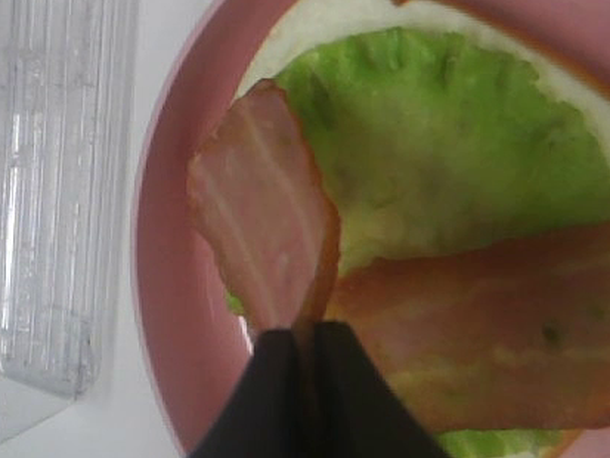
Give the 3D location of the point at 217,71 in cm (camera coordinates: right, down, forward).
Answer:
(-2.7, -4.8, 22.4)

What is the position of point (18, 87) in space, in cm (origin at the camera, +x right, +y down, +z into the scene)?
(-11.9, -5.9, 30.4)

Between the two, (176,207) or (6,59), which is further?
(6,59)

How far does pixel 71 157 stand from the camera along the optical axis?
0.956 feet

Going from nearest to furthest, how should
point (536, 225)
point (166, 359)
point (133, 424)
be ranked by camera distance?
1. point (536, 225)
2. point (166, 359)
3. point (133, 424)

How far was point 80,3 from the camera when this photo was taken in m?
0.283

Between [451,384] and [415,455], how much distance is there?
10.7 cm

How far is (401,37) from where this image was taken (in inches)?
7.34

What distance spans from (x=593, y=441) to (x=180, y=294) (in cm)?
12.7

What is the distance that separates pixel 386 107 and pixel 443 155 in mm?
20

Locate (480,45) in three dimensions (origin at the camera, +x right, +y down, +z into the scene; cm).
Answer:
(4.3, -4.5, 17.9)

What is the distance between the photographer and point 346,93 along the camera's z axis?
195 millimetres

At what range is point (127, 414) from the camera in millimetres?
287

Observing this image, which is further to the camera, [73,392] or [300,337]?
[73,392]

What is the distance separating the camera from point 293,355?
0.352ft

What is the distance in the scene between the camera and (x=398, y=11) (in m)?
0.190

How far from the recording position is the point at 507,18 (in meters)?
0.195

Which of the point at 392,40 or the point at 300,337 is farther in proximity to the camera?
the point at 392,40

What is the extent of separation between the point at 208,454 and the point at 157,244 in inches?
6.31

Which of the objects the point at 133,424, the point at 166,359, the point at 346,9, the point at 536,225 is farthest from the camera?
the point at 133,424

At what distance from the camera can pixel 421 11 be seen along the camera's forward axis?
7.36 inches

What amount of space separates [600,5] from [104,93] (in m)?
0.179

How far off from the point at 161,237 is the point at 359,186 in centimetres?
7.4
